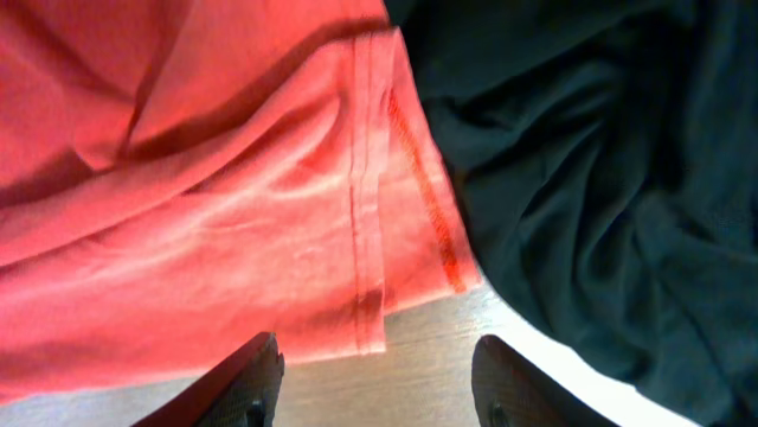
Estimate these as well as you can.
The cloth at x=227, y=203 lies roughly 12.1 cm from the fingertips.
Seen from the wrist camera, the fabric at x=588, y=96 is offset from the fingertips by 8.9 cm to the right.
The forward distance from the fingertips along the approach axis to the fabric at x=588, y=96 is 9.5 cm.
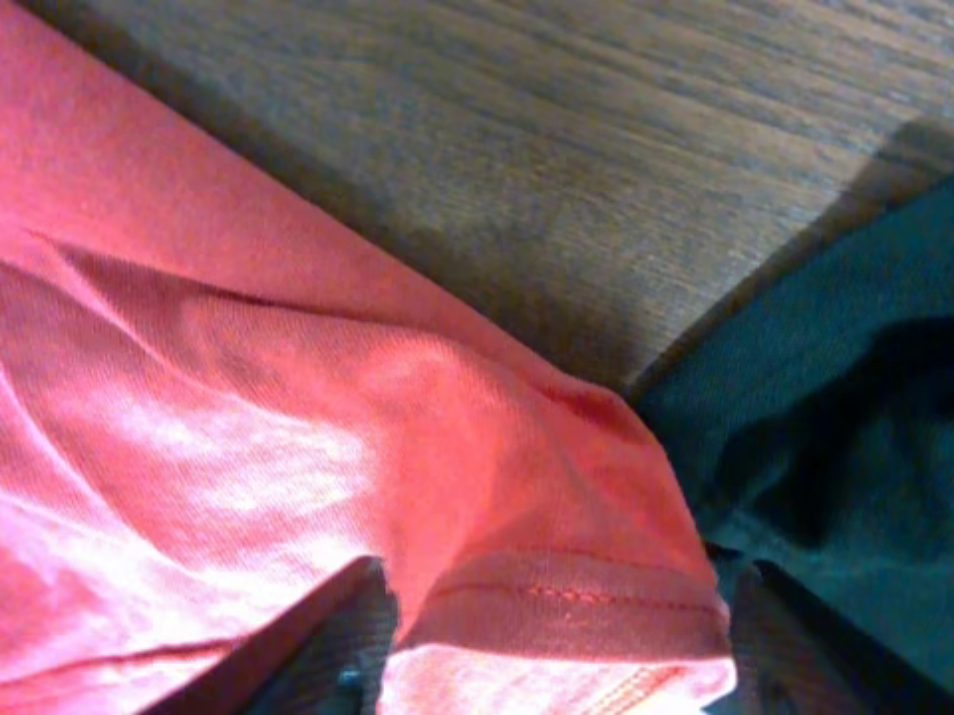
The fabric at x=927, y=424 lies roughly 7.4 cm from the fingertips.
